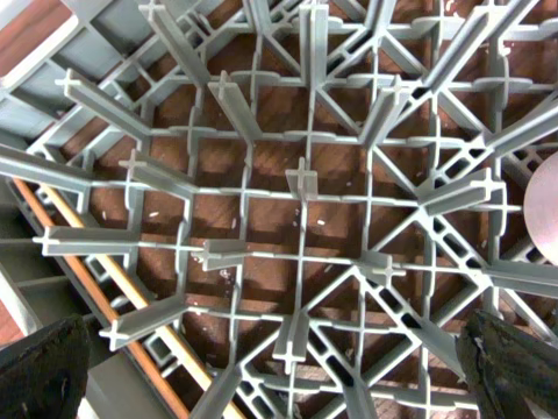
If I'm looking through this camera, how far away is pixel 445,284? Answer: 232 millimeters
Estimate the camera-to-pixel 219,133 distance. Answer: 244 millimeters
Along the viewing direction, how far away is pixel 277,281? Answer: 248 millimeters
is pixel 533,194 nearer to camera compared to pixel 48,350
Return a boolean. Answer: False
